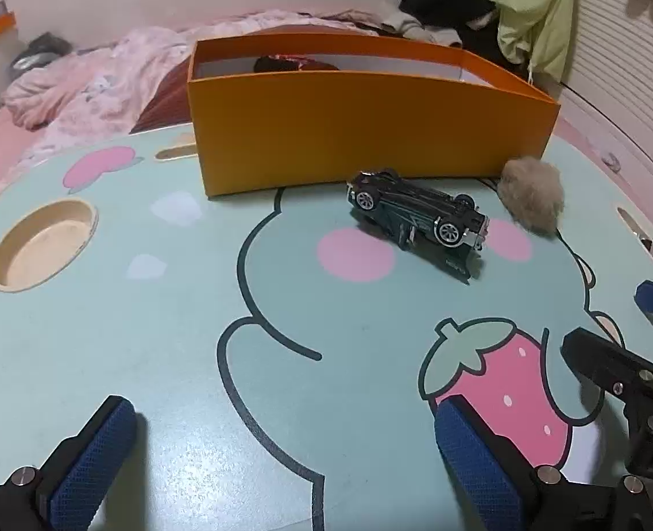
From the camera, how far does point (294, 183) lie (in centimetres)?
19.0

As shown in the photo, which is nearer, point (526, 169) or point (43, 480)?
point (43, 480)

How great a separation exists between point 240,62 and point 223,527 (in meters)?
0.28

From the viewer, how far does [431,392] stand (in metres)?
0.12

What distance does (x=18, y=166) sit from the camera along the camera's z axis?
330mm

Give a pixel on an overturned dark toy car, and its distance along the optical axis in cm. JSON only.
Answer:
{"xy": [420, 214], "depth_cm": 14.9}

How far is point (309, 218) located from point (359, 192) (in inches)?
1.23

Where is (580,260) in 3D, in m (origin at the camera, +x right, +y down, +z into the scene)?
(0.158, -0.007, 0.179)

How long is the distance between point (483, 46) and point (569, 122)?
357 millimetres

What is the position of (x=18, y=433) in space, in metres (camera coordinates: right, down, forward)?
(-0.116, 0.062, 0.085)

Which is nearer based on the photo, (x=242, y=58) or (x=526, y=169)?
(x=526, y=169)

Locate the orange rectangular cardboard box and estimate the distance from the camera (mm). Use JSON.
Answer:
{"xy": [368, 128], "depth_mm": 173}

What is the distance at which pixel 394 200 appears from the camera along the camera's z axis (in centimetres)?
15.5

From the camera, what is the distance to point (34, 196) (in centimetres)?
18.5

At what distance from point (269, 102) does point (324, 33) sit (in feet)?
0.46

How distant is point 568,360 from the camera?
0.421ft

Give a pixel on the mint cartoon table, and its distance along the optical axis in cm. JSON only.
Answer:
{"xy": [115, 366], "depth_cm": 11.2}

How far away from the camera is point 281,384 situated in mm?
116

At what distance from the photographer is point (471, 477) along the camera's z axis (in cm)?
7.9

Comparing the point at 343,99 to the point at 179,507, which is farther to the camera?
the point at 343,99
